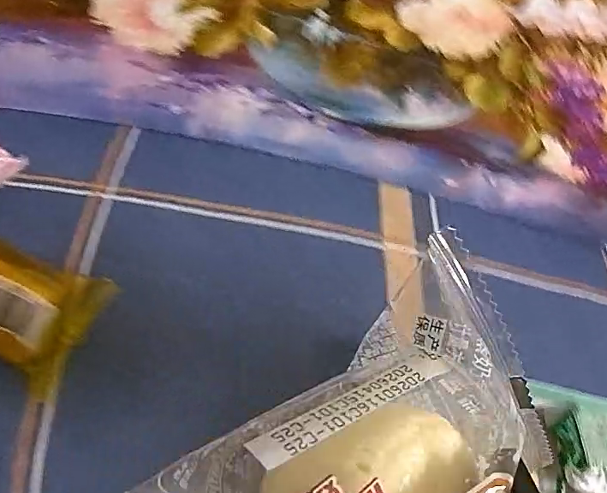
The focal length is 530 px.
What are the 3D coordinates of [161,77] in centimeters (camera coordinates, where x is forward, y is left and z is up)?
(35.3, 10.2, 12.2)

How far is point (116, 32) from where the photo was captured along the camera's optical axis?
1.080 feet

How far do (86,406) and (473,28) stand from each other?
336 mm

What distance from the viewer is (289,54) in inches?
13.64

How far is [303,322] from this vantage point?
0.31 metres

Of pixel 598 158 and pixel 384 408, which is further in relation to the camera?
pixel 598 158

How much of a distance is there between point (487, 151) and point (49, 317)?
331 millimetres

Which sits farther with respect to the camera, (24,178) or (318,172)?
(318,172)

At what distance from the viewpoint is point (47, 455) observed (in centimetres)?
22.4

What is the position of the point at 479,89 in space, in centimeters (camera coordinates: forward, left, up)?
(36.0, -12.5, 11.9)

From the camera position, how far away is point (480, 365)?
0.11 meters

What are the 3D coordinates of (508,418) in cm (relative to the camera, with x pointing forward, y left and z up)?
(10.2, -4.4, -3.6)

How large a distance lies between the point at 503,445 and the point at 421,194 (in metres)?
0.34

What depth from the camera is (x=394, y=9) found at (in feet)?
1.06

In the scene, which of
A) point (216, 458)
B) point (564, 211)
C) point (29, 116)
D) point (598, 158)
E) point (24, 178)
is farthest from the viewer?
point (564, 211)

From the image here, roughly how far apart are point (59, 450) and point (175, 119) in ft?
0.80

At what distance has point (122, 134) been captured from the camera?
0.37m

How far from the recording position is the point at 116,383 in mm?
259

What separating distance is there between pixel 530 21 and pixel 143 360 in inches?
13.07

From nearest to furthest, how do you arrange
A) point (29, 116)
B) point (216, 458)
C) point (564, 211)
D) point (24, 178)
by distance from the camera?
point (216, 458) → point (24, 178) → point (29, 116) → point (564, 211)

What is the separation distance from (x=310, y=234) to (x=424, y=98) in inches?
5.10

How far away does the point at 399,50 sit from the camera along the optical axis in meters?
0.34

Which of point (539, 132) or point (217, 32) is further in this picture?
point (539, 132)
